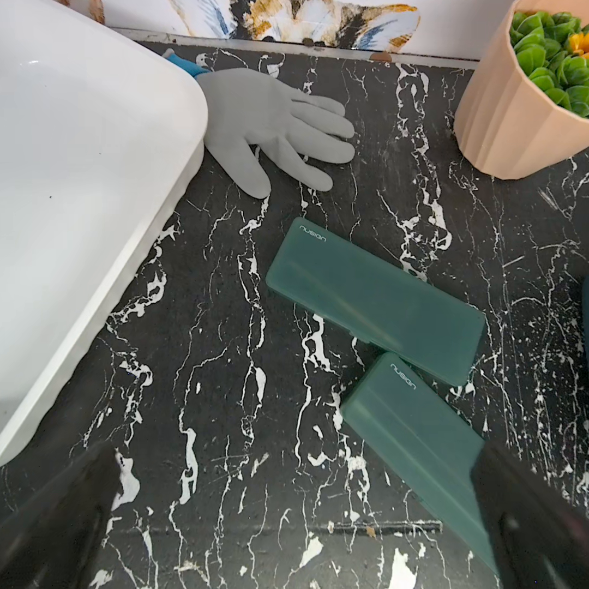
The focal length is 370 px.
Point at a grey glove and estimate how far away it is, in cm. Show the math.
Location: (269, 126)
Endpoints: (231, 179), (270, 76)
Apparent size = √((270 - 231)² + (179 - 76)²) = 110 px
Real size ≈ 11.1 cm
Distance from the camera = focal length × real size / apparent size = 370 × 11.1 / 110 = 37.3 cm
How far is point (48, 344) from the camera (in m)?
0.313
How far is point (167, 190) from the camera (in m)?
0.290
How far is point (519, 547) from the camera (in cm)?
7.8
